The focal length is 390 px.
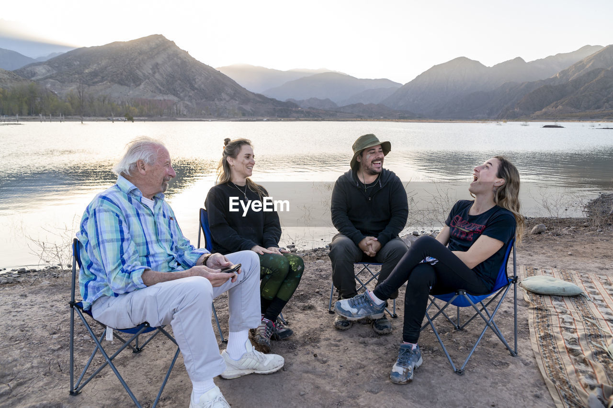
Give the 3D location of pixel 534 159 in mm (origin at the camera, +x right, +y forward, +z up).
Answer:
(14110, 24438, 2745)

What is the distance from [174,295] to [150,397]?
2.96ft

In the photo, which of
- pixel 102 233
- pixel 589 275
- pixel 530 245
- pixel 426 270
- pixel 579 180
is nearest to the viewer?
pixel 102 233

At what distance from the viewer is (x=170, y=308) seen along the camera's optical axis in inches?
90.3

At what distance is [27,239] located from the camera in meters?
8.35

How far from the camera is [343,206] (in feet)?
13.4

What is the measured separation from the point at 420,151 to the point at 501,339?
27472 mm

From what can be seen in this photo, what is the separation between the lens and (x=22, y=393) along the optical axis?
2.64 m

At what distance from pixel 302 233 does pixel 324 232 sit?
1.65 feet

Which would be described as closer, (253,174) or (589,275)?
(589,275)

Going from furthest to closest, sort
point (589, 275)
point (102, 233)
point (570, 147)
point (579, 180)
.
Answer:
point (570, 147)
point (579, 180)
point (589, 275)
point (102, 233)

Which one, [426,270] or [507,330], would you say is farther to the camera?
[507,330]

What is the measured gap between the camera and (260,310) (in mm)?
3125

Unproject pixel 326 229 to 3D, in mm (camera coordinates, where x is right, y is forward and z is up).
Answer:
(459, 9102, -580)

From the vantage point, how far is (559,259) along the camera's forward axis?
5.68 meters

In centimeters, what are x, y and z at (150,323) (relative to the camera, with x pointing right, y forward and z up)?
(-93, 235, -71)

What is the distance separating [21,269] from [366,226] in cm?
577

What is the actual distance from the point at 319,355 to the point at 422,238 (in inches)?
49.4

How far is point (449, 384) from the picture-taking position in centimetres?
276

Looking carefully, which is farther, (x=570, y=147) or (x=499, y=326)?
(x=570, y=147)

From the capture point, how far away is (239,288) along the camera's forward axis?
2.93 metres

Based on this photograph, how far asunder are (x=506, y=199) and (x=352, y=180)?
58.7 inches

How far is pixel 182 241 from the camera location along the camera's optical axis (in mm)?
2986
